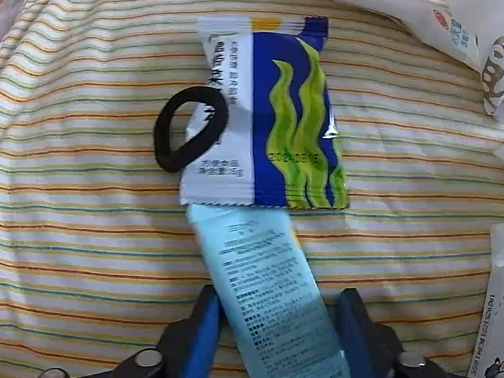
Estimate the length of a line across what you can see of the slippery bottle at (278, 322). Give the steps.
Real span ≈ 3.0 cm
Edges: (235, 339), (325, 305)
Apparent span = √((325 - 235)² + (339 - 305)²) = 96 px
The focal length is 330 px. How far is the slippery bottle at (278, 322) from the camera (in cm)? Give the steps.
Distance = focal length × real span / apparent span = 330 × 3.0 / 96 = 10.3 cm
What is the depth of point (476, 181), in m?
0.133
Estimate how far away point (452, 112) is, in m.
0.144
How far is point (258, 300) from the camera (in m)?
0.099
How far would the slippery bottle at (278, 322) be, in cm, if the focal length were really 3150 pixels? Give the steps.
Distance = focal length × real span / apparent span = 3150 × 3.0 / 96 = 98.4 cm
